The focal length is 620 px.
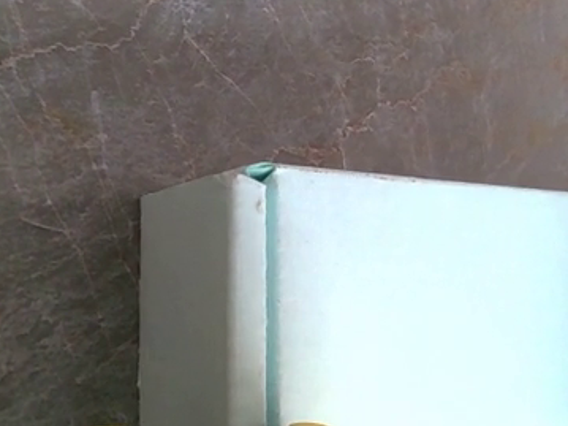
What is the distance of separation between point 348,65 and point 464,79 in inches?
4.38

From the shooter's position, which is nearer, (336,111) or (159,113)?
(159,113)

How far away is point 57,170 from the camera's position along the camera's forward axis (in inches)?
4.27

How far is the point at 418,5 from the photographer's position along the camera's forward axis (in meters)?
0.256

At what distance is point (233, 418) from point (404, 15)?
0.194m

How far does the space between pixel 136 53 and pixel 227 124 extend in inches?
1.24

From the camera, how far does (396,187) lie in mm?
107

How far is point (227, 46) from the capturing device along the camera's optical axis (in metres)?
0.152

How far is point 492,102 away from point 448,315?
242 mm

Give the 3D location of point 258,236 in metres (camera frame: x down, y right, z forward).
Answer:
(0.004, -0.004, 0.093)

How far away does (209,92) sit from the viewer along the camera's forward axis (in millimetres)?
145

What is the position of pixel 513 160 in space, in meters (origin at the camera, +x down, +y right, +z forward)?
(-0.028, 0.121, 0.354)

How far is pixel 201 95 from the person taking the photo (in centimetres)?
14.3

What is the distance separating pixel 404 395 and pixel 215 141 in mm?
72

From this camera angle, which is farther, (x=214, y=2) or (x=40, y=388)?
(x=214, y=2)

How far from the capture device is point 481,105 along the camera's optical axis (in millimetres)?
315

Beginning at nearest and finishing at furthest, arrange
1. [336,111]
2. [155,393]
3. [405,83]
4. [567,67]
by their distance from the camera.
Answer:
[155,393] < [336,111] < [405,83] < [567,67]

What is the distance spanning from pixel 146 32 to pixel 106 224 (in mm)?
42

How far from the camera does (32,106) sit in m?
0.105

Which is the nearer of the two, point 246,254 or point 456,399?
point 246,254

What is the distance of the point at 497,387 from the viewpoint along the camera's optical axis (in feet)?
0.391

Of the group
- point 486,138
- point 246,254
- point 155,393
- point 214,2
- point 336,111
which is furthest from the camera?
point 486,138

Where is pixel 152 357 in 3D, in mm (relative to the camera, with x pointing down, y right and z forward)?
(27, -25, 114)
